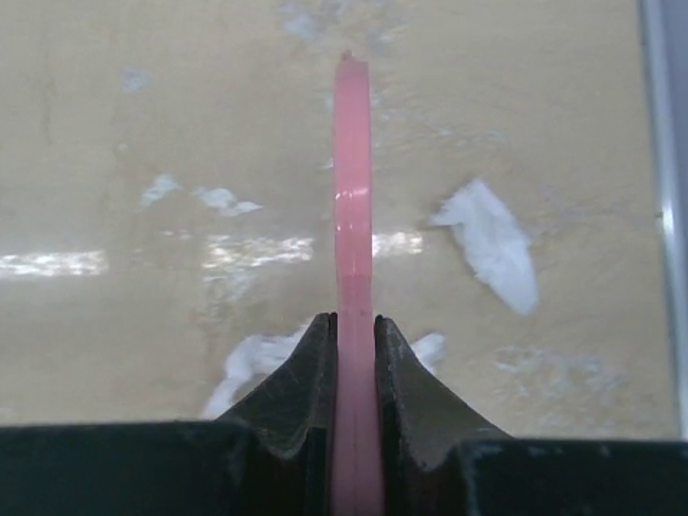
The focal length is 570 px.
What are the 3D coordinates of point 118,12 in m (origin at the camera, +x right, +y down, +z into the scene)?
(-0.140, -0.153, 0.355)

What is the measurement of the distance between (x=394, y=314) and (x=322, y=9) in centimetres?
20.1

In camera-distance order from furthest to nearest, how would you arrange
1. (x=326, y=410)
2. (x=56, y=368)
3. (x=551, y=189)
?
1. (x=551, y=189)
2. (x=56, y=368)
3. (x=326, y=410)

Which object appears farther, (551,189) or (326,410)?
(551,189)

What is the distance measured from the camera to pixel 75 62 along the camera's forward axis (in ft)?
1.157

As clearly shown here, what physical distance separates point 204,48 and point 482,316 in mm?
245

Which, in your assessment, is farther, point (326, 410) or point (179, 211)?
point (179, 211)

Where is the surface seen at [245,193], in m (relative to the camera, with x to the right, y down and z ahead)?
(-0.061, -0.040, 0.357)

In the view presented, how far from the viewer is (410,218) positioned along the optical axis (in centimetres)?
36.3

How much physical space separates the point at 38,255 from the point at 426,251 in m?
0.238

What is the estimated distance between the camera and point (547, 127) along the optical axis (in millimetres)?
372

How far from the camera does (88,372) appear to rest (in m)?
0.347

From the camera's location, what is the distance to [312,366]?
0.107 m

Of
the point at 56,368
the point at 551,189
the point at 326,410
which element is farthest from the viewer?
the point at 551,189

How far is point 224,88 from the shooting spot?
35.8 cm

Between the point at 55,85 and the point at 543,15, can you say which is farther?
the point at 543,15

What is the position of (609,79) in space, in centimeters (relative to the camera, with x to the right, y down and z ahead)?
(18.0, -12.1, 37.6)

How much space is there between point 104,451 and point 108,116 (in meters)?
0.359

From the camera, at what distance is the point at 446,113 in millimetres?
368

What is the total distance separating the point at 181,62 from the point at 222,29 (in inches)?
1.33

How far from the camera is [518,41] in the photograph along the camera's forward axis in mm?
373

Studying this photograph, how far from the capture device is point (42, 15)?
0.352 m
